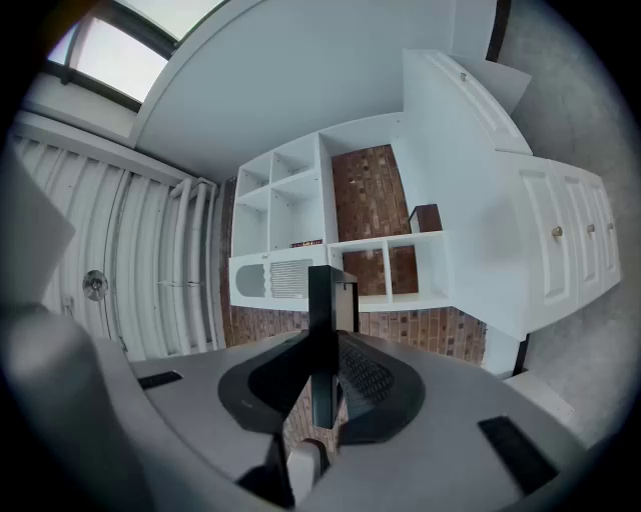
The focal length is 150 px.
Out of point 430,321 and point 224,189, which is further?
point 224,189

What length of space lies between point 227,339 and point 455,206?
1.939 metres

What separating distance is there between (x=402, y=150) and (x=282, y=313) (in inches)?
54.62

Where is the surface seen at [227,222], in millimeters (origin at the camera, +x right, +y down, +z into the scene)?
(-973, -350, 1375)

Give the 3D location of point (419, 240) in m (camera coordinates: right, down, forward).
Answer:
(0.429, -0.072, 0.607)

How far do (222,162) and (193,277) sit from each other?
3.688 feet

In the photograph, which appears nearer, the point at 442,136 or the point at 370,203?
the point at 442,136

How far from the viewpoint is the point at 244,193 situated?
975 millimetres

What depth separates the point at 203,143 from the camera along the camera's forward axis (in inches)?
35.26

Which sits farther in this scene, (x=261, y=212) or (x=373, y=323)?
(x=261, y=212)

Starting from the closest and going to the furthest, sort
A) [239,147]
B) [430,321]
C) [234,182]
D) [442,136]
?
[442,136] → [430,321] → [239,147] → [234,182]

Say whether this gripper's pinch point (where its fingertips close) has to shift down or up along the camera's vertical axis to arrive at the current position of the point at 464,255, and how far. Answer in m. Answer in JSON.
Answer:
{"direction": "up", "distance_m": 0.057}

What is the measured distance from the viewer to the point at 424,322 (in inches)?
29.43

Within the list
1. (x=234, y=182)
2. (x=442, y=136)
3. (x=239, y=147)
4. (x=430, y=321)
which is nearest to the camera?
(x=442, y=136)

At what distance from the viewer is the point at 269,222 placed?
79.4 centimetres

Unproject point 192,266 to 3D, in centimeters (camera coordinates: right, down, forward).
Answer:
(-115.0, 8.7, 108.9)

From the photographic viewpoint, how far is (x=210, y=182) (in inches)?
50.47

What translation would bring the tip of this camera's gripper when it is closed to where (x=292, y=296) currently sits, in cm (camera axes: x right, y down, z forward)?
(-13.6, 13.6, 58.8)

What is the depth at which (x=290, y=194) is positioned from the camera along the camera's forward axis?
911 millimetres

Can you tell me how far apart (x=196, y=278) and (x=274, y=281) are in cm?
94.4

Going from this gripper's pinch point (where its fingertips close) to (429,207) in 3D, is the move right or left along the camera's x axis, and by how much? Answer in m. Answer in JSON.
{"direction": "right", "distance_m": 0.454}

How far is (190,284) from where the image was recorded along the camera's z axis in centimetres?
105.9

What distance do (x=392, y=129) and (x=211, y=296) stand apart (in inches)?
77.70

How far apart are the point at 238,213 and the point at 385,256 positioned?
37.44 inches

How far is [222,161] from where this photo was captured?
116.3 centimetres

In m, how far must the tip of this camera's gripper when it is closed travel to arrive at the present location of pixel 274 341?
0.031

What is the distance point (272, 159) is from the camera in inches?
32.98
